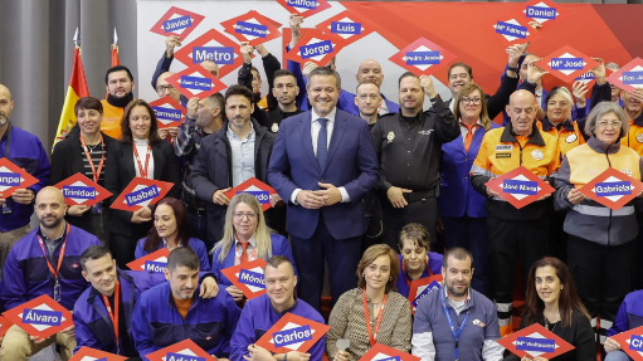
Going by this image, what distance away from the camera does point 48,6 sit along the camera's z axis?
7567 millimetres

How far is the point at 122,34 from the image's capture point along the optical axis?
7.53m

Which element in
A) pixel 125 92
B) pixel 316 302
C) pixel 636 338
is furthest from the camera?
pixel 125 92

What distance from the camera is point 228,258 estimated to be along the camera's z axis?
4.44 metres

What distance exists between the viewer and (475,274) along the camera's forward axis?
15.7 feet

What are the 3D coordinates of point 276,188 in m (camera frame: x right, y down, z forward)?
(-0.25, 0.04, 4.53)

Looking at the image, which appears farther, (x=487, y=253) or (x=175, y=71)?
(x=175, y=71)

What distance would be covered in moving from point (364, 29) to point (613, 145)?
7.87 feet

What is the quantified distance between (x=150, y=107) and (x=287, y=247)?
1.36m

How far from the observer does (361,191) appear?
4421 millimetres

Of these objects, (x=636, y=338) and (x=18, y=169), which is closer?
(x=636, y=338)

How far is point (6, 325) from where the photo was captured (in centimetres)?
422

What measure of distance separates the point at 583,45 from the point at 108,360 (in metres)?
4.11

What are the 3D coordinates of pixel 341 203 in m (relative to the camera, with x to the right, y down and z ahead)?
(0.12, 0.13, 4.45)

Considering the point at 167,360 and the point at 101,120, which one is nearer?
the point at 167,360

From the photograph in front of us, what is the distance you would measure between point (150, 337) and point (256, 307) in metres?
0.53

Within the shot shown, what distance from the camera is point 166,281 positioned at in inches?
167

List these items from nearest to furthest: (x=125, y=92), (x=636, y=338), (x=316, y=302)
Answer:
(x=636, y=338) < (x=316, y=302) < (x=125, y=92)

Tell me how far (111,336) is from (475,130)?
95.0 inches

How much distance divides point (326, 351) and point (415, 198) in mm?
1071

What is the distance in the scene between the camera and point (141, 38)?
6.07 m

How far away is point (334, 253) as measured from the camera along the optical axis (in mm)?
4502

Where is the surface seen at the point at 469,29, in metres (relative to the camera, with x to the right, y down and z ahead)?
(1.14, -1.16, 5.97)
